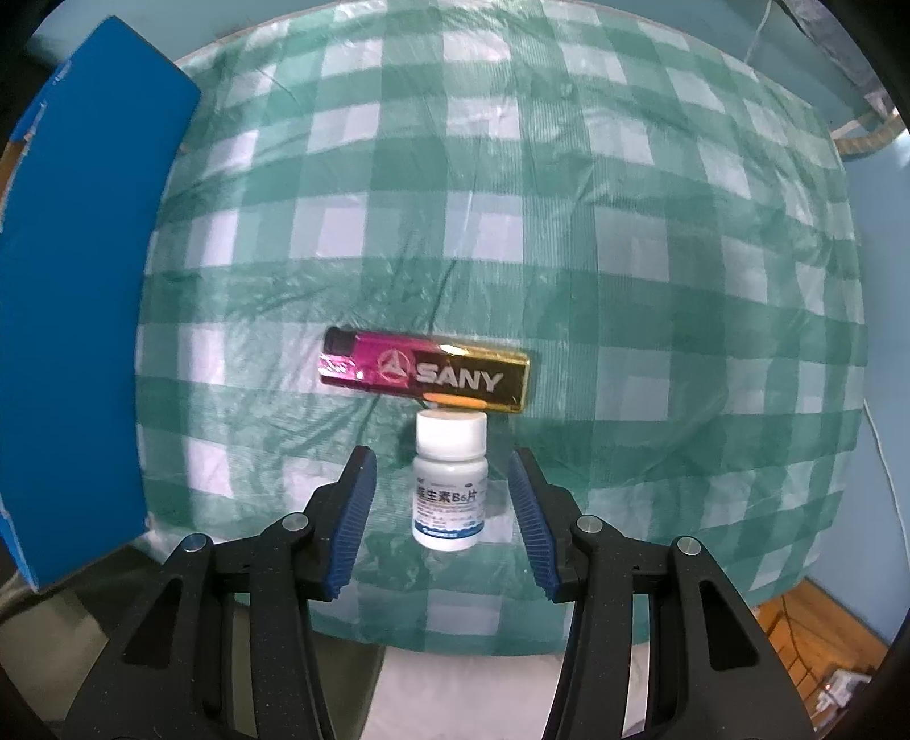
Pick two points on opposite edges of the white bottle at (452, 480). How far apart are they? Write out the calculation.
Actual size ~ 2.4 cm
Edge pixels: (416, 478), (486, 483)
Size in pixels = sqrt((486 - 416)**2 + (483 - 478)**2) = 70 px
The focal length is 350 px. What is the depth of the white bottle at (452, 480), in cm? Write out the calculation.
Distance from the camera = focal length * actual size / size in pixels = 350 * 2.4 / 70 = 12.0 cm
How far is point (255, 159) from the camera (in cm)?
14.1
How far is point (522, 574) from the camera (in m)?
0.136
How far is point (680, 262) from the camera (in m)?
0.124
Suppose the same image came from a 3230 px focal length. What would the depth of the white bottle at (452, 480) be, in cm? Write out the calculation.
Distance from the camera = focal length * actual size / size in pixels = 3230 * 2.4 / 70 = 110.7 cm
